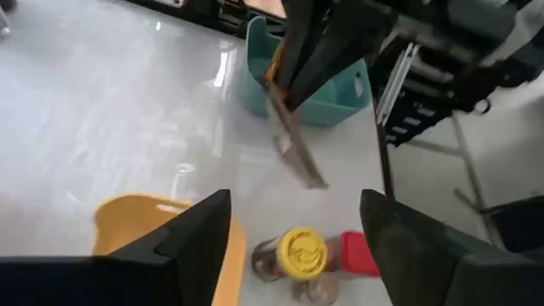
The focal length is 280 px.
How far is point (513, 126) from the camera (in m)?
2.410
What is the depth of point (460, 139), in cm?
207.1
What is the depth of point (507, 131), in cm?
233.6
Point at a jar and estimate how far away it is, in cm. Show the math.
Position in the image: (290, 256)
Edges: (287, 231), (290, 277)
Apparent size = √((290 - 287)² + (277 - 231)²) = 46 px
Actual size ≈ 4.2 cm
Distance = focal length × actual size / apparent size = 280 × 4.2 / 46 = 25.6 cm
